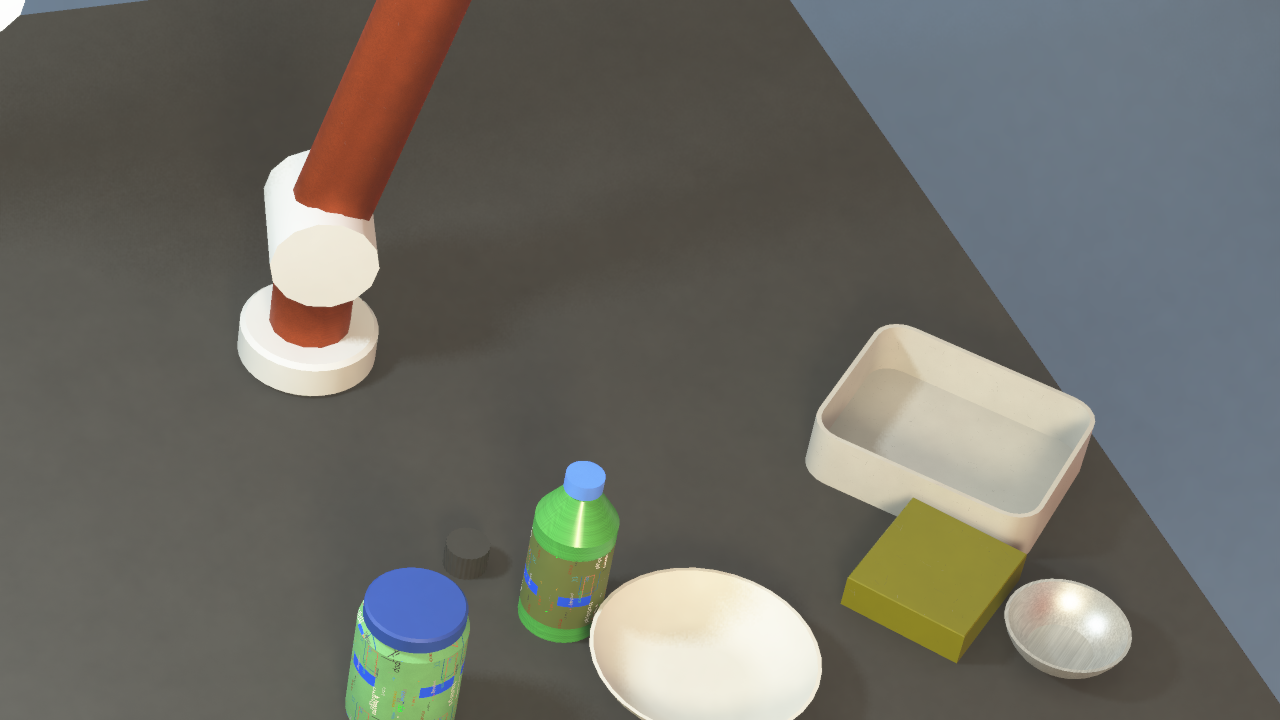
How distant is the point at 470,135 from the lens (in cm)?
318.3

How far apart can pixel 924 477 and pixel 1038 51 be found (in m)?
1.74

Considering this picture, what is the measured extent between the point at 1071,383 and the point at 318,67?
3.795ft

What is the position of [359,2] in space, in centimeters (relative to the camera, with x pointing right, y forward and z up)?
(-26.0, 330.7, 33.2)

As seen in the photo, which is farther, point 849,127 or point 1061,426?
point 849,127

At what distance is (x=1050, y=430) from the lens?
2989mm

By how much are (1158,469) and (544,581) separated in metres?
1.40

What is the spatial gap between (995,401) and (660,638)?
1.379ft

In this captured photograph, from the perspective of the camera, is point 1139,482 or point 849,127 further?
point 1139,482

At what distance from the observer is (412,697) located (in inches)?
101.68

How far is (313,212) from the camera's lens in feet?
9.17

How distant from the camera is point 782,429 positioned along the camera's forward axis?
2953 mm

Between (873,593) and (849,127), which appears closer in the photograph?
(873,593)

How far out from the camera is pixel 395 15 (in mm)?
2685

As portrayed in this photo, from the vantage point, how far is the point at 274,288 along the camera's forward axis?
2.88m

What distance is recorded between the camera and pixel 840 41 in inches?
175.38

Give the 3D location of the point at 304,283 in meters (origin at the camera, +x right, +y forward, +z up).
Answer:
(-0.266, 2.822, 0.061)
